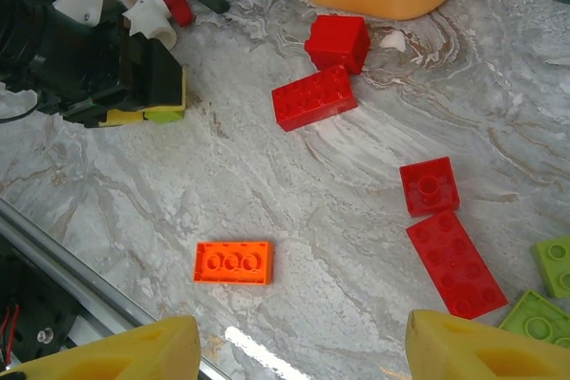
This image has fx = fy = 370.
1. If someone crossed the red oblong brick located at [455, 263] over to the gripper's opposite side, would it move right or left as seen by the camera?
Left.
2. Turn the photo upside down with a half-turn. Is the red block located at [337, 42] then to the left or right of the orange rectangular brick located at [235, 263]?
Left.
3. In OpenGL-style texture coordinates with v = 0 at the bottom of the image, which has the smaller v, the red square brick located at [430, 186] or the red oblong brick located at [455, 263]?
The red oblong brick.
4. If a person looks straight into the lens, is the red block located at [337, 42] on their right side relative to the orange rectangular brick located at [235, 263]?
No.
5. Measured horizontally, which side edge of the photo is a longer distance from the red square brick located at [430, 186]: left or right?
Left.
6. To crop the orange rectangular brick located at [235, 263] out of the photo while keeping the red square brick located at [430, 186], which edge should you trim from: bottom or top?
Bottom.
